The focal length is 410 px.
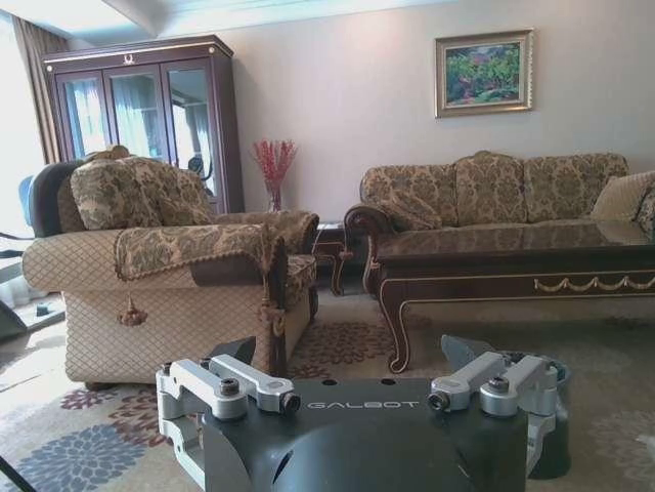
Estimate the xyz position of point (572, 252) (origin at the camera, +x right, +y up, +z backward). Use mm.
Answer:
(927, -3, -1526)

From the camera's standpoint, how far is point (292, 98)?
3.63 metres

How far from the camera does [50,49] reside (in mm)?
3602

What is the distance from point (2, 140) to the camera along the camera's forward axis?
3.12 m

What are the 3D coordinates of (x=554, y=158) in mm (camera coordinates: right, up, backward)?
(1795, 747, -3197)

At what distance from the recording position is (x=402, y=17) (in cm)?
342.4

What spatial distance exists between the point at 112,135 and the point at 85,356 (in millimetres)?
2506

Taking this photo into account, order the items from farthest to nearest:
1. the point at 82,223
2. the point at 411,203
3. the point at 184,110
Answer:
the point at 184,110, the point at 411,203, the point at 82,223

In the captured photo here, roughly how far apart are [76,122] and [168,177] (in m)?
2.21

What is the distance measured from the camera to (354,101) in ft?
11.73

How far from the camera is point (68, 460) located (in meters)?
1.24

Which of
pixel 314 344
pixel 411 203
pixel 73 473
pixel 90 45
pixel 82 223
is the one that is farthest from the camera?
pixel 90 45

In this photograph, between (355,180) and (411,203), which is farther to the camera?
(355,180)

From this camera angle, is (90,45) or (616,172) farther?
(90,45)

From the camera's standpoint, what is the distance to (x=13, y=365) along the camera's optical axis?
2.01 meters

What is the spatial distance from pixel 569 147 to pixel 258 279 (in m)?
3.18

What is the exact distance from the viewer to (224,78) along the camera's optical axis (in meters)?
3.46

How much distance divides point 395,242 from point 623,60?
280.2 centimetres

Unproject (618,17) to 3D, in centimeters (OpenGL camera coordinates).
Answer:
(232.6, 188.1, -321.9)

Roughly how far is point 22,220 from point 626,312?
424.7 centimetres

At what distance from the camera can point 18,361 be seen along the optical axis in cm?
205.3

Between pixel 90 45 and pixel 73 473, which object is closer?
pixel 73 473

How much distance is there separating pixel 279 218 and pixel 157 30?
8.686ft
